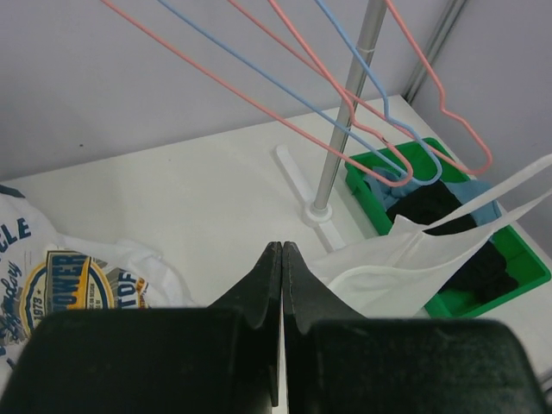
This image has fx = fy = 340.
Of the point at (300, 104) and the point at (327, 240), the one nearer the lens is the point at (327, 240).
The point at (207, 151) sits seventy-five centimetres from the camera.
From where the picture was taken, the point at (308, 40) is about seventy centimetres away.
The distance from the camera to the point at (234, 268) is sixty-one centimetres.
